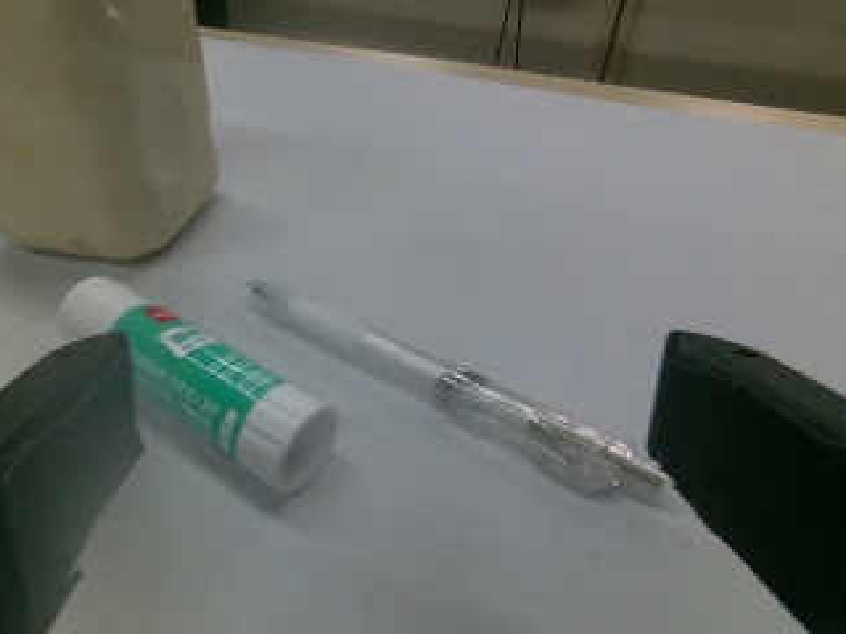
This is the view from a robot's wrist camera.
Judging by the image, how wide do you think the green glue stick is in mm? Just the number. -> 23
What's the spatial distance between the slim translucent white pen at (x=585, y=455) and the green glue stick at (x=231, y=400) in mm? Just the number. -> 95
